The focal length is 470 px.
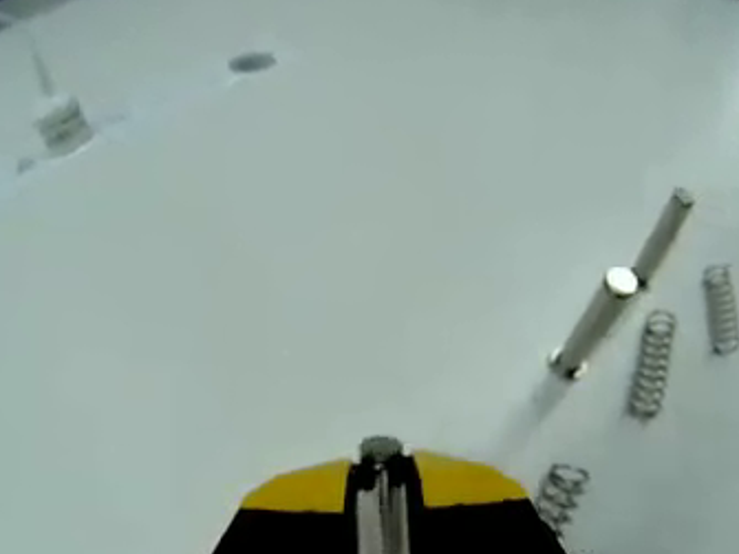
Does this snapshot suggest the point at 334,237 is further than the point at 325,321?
Yes

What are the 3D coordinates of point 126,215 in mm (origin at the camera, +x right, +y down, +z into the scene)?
(-140, -34, 243)

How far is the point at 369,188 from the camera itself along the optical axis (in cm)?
25.8

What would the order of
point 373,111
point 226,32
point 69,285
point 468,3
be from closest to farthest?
point 69,285, point 373,111, point 226,32, point 468,3

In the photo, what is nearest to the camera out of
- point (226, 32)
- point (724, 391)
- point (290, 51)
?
point (724, 391)

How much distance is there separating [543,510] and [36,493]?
19.7cm

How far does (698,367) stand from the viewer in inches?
7.15

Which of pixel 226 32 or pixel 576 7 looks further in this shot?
pixel 576 7

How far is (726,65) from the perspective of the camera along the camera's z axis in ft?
1.51

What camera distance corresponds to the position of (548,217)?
0.806 feet

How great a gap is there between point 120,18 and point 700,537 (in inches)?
29.02

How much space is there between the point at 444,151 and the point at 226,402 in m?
0.20

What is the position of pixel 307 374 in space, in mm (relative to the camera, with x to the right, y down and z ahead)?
(-25, 39, 185)

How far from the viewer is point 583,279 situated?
0.22 metres

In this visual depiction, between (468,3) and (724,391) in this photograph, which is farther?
(468,3)

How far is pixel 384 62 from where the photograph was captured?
36.7cm

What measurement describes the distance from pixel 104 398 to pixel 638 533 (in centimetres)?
22.1

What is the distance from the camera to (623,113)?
1.081 ft

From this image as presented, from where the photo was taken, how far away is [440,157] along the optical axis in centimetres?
27.8

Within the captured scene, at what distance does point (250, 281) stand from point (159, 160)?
12.8 cm

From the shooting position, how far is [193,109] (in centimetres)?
31.7

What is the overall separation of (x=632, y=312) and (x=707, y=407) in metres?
0.06

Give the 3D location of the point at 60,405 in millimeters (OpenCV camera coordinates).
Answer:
(-134, 58, 167)
